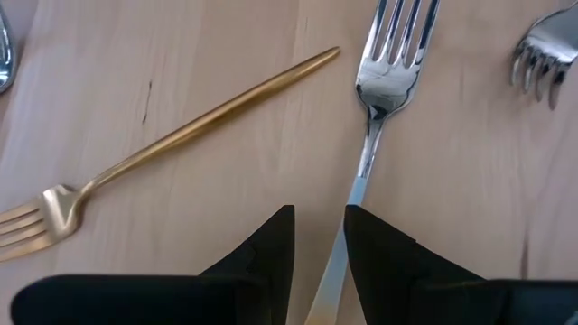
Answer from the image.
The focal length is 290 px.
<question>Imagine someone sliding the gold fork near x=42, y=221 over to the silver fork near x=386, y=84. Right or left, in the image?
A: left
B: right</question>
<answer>B: right</answer>
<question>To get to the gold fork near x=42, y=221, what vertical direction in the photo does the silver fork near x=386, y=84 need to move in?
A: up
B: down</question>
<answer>B: down</answer>
